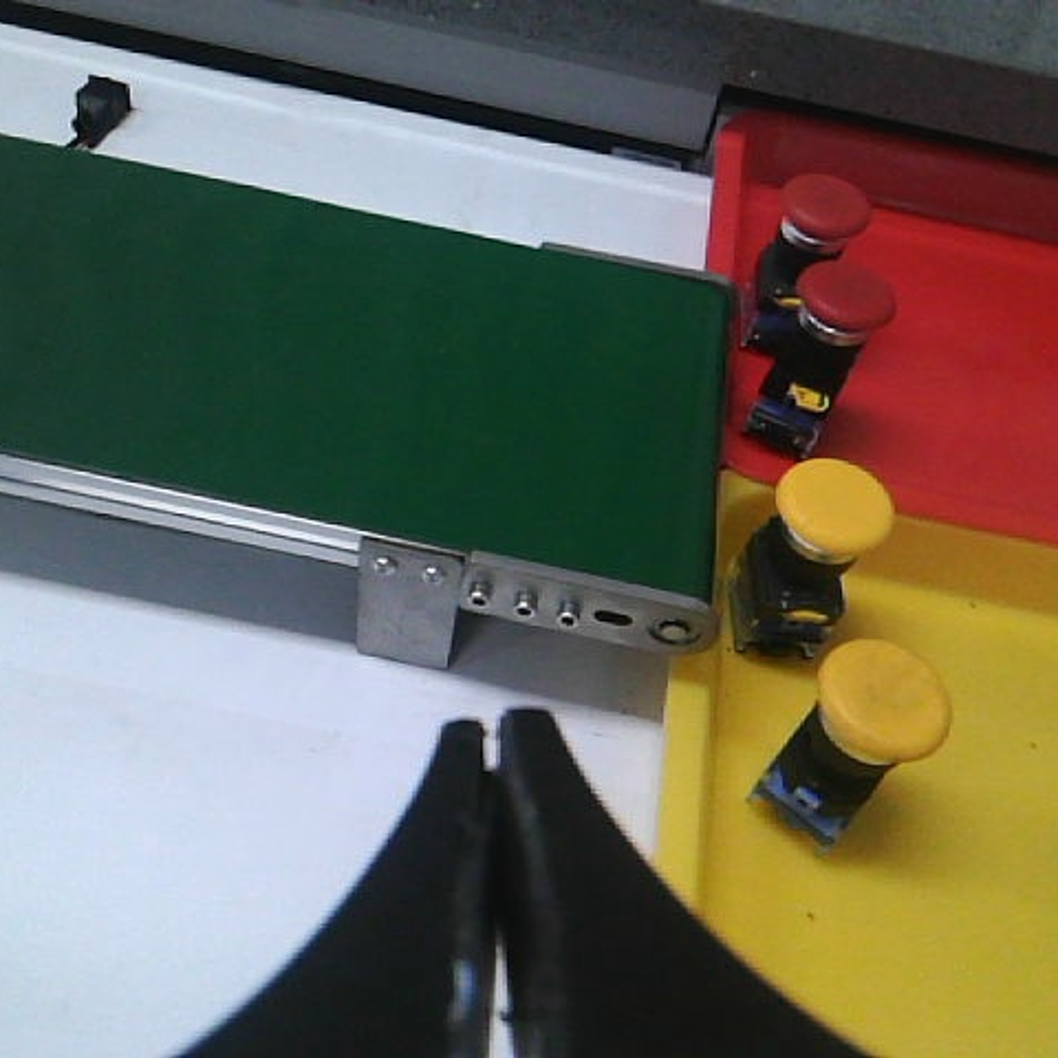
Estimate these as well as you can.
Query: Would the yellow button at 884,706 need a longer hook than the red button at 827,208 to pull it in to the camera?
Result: no
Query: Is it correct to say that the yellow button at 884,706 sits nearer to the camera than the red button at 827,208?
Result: yes
